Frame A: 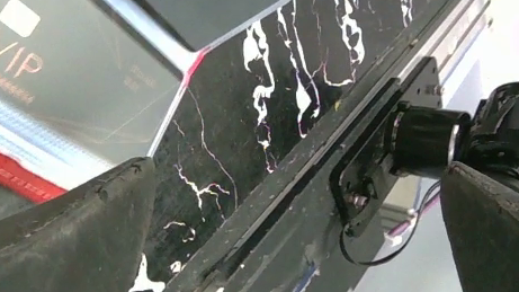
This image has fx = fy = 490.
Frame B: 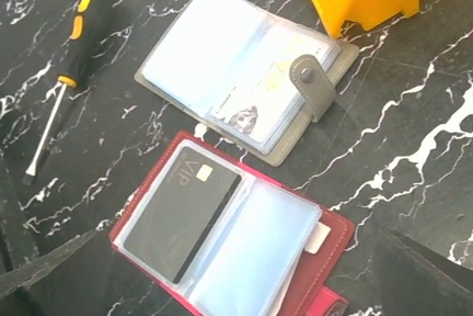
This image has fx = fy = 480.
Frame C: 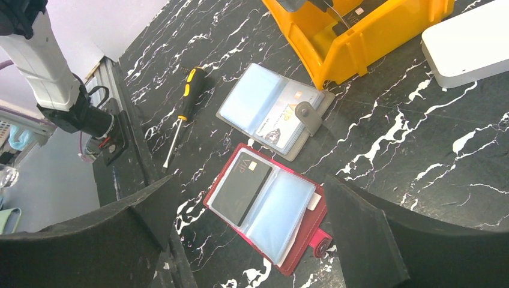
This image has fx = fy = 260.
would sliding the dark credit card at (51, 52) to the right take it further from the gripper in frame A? no
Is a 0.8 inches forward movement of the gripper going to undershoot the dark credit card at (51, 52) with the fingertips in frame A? yes
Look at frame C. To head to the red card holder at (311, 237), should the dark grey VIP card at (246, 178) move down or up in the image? down
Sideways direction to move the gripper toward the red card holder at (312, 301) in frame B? right
